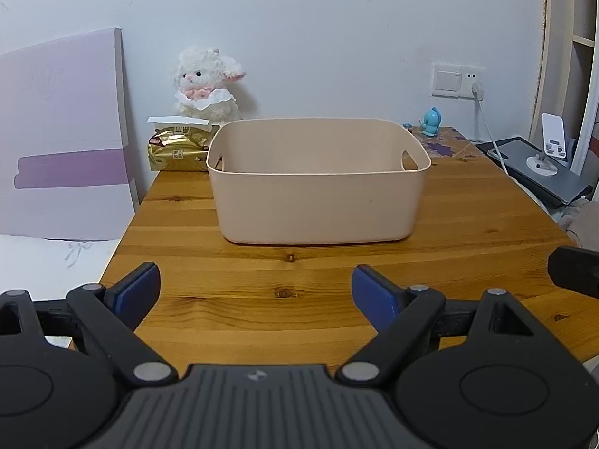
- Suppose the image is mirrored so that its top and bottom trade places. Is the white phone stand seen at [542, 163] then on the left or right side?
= right
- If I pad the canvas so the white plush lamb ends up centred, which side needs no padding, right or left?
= right
